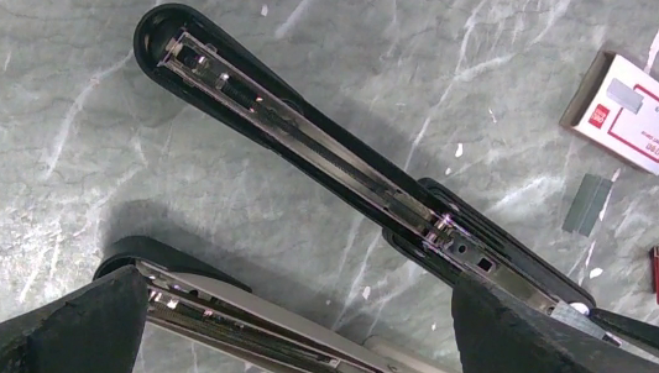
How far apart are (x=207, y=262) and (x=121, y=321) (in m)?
0.106

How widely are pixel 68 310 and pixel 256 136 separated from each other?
112 millimetres

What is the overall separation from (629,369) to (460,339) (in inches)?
2.41

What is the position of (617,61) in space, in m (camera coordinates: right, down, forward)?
(0.134, -0.058, 0.253)

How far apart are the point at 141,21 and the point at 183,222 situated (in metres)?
0.083

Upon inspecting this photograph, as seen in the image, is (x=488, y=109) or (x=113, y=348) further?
(x=488, y=109)

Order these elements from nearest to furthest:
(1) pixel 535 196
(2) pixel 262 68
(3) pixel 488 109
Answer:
1. (2) pixel 262 68
2. (3) pixel 488 109
3. (1) pixel 535 196

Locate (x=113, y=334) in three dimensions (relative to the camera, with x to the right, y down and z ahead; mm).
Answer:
(-51, 35, 123)

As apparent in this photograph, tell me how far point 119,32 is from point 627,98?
23.1 cm

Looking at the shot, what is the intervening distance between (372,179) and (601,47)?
0.136 meters

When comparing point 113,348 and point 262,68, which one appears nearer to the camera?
point 113,348

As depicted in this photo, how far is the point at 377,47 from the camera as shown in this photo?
0.744ft

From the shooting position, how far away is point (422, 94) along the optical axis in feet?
0.788

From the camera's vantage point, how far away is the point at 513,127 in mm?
261

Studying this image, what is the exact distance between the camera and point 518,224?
28.2 cm

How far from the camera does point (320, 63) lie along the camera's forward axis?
22.1 centimetres

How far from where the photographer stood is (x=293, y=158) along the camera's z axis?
0.698 feet

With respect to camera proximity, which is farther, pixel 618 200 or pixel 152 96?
pixel 618 200

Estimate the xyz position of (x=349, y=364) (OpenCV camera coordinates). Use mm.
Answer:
(9, 84, 247)

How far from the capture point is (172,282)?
206 mm

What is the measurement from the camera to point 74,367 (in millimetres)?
103

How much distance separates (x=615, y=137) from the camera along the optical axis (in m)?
0.269

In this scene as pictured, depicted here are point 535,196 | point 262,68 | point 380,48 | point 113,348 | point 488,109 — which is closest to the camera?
point 113,348
